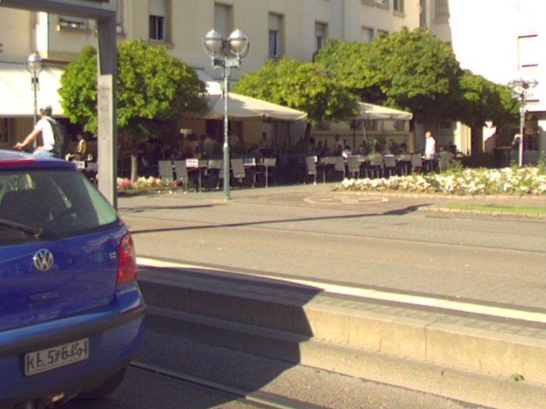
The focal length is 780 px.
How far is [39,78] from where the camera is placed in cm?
2557

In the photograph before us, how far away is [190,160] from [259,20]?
13.9 metres

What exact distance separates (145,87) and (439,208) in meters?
9.19

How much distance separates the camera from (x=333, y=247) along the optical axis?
9.08 m

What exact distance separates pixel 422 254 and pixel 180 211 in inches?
206

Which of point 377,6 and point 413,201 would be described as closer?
point 413,201

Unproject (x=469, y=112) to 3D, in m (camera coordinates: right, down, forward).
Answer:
(9.47, -4.39, 38.15)

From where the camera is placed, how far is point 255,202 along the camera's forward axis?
18045 mm

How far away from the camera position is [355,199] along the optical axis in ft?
60.2

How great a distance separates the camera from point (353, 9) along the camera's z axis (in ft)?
136

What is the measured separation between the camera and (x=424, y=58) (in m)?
32.8

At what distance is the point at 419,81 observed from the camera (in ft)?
109

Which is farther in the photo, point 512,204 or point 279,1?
point 279,1

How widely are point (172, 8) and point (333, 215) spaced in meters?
19.3

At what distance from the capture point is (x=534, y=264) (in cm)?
780

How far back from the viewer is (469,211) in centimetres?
1486

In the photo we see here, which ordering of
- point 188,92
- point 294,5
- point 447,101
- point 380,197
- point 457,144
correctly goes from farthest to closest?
1. point 457,144
2. point 294,5
3. point 447,101
4. point 188,92
5. point 380,197

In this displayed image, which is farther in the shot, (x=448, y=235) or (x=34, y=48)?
(x=34, y=48)

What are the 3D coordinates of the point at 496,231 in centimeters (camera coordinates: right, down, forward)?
(329, 38, 1182)

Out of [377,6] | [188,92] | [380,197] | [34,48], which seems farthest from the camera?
[377,6]

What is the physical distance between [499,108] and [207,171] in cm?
1964

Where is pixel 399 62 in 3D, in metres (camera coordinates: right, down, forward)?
(5.34, -5.86, 32.89)

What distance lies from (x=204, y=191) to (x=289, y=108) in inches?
274
